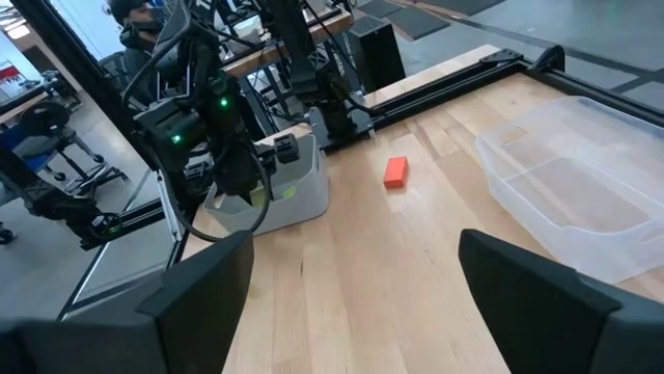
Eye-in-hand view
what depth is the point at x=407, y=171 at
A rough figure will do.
54 centimeters
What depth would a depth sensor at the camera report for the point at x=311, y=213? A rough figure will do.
53 centimeters
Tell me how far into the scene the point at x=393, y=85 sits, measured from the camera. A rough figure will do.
81 centimeters
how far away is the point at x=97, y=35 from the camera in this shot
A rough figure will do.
364 centimeters
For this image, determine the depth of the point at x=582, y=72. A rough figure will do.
206 centimeters
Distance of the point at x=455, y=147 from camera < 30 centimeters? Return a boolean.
false
